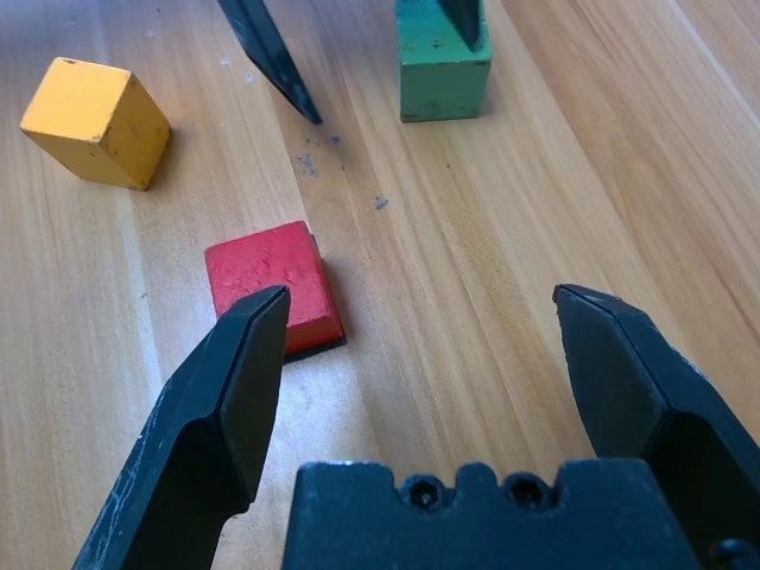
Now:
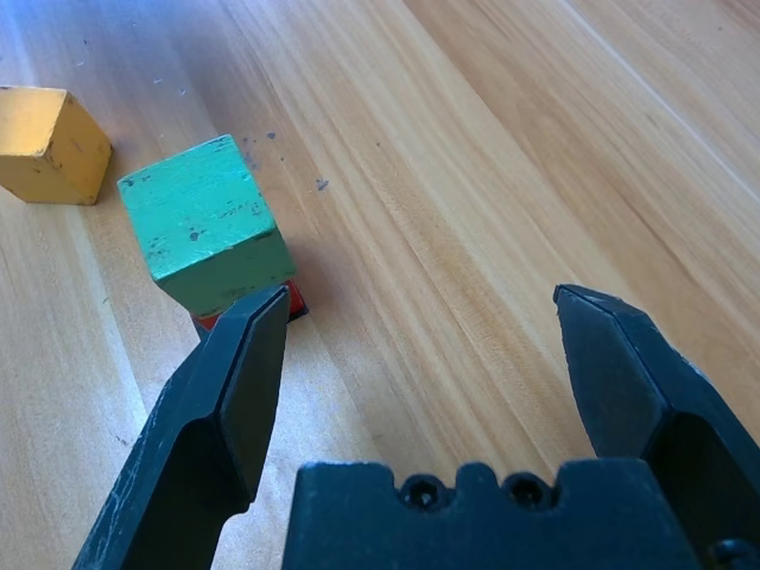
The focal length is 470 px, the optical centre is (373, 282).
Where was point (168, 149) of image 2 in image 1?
[226, 140]
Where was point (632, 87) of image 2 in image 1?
[751, 137]
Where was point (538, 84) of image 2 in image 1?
[639, 121]
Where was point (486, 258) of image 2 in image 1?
[546, 315]
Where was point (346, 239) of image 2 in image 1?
[398, 269]
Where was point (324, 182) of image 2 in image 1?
[384, 201]
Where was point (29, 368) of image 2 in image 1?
[62, 354]
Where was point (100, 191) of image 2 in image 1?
[153, 177]
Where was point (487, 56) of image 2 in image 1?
[586, 79]
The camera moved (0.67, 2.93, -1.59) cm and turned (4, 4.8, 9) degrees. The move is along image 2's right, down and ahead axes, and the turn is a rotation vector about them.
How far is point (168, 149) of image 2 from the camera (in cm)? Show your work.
In image 1: (226, 140)
Lens distortion: small
Without the rotation = (226, 140) rotated by (-4, -4.8, -9) degrees = (166, 199)
Parallax in y = 199 - 149 = 50 px
Pixels from centre = 199 - 282 = -83 px
Depth = (focal length * move down - pixels from centre * move ahead) / parallax = (470 * 2.93 - (-83) * (-1.59)) / 50 = (1377.1 - 131.97) / 50 = 1245.13 / 50 = 24.9 cm
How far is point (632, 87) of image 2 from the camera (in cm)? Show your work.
In image 1: (751, 137)
Lens distortion: small
Without the rotation = (751, 137) rotated by (-4, -4.8, -9) degrees = (661, 130)
Parallax in y = 130 - 87 = 43 px
Pixels from centre = 130 - 282 = -152 px
Depth = (focal length * move down - pixels from centre * move ahead) / parallax = (470 * 2.93 - (-152) * (-1.59)) / 43 = (1377.1 - 241.68) / 43 = 1135.42 / 43 = 26.4 cm
